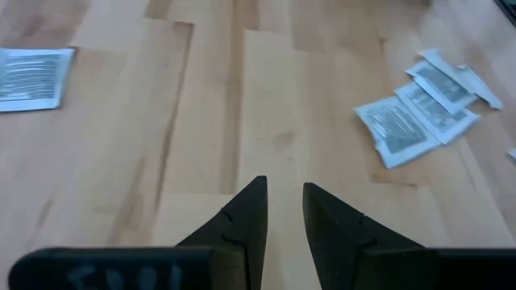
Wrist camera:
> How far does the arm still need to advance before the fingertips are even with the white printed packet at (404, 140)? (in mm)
83
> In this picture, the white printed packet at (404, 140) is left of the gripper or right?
right
